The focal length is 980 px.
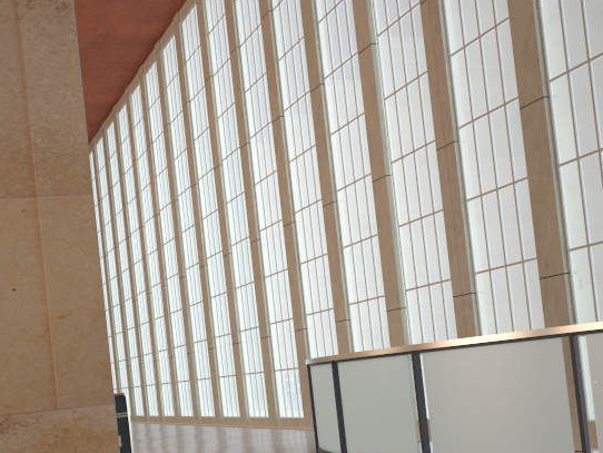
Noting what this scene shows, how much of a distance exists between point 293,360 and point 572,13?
16.7 metres

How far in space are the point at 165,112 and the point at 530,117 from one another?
2727 cm

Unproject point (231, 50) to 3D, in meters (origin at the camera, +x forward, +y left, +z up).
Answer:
(37.02, 2.59, 6.37)

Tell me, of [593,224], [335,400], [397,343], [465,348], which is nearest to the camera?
[465,348]

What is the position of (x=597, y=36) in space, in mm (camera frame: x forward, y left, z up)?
(19265, -5350, 3398)

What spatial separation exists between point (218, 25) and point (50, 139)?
29887 mm

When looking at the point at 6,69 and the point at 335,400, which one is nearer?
the point at 6,69

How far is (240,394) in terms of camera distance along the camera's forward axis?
38029 millimetres

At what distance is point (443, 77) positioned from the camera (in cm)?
2386

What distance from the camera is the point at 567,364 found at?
65.3ft

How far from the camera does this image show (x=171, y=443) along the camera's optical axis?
26.0 metres

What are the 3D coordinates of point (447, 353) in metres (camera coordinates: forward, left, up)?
(12.66, -1.85, -1.61)

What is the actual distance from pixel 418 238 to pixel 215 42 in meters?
16.8

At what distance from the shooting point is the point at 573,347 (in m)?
11.3

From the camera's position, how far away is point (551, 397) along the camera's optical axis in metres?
11.5

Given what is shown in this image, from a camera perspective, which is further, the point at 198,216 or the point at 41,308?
the point at 198,216

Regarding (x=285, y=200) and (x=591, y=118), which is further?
(x=285, y=200)

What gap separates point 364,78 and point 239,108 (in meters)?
9.89

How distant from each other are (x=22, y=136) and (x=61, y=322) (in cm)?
184

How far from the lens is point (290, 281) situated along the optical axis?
108 ft

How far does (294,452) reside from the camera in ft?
62.8

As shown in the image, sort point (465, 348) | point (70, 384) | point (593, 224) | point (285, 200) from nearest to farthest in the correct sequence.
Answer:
point (70, 384), point (465, 348), point (593, 224), point (285, 200)

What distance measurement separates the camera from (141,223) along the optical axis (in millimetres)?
51052
